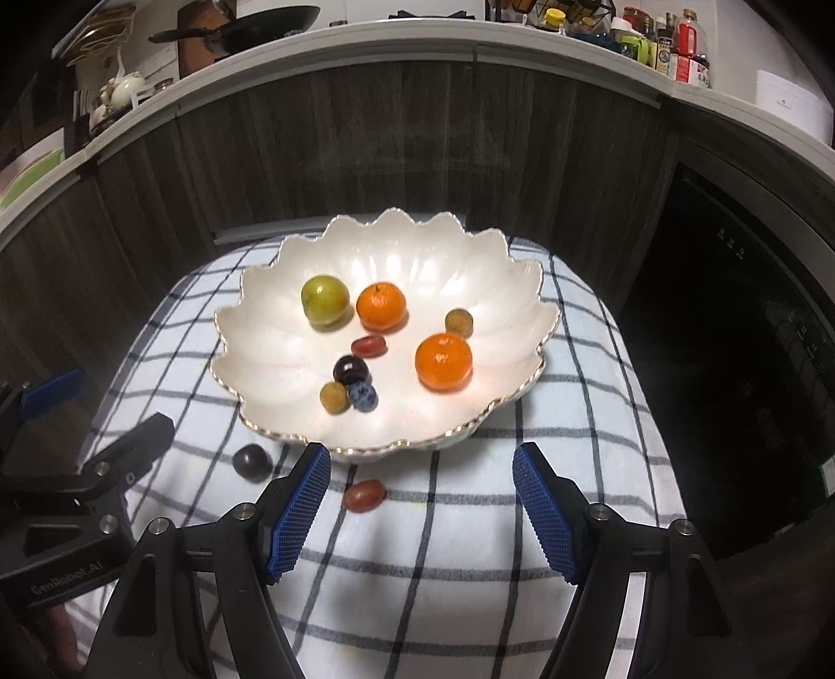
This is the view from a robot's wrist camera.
The white bowl at (276, 364) appears at a camera distance of 27.0cm.
A gripper closing on the green fruit at (326, 298) needs an opening of about 4.6cm.
Given the checked cloth and the green fruit at (326, 298), the farther one from the lens is the green fruit.
